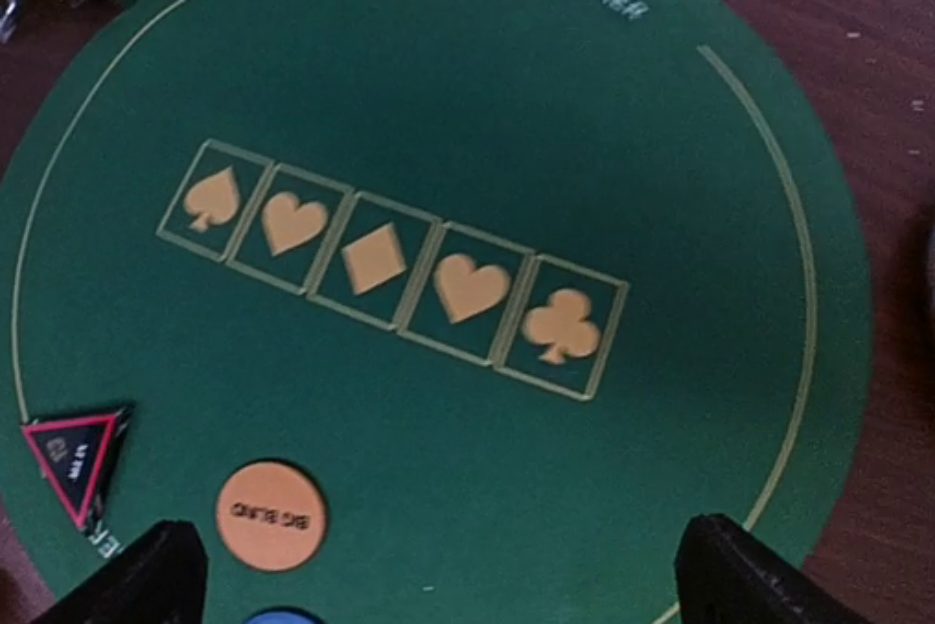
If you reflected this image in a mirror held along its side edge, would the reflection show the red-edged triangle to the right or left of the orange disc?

right

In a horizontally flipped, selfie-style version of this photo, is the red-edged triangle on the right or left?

right

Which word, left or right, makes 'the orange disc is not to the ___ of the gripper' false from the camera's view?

left

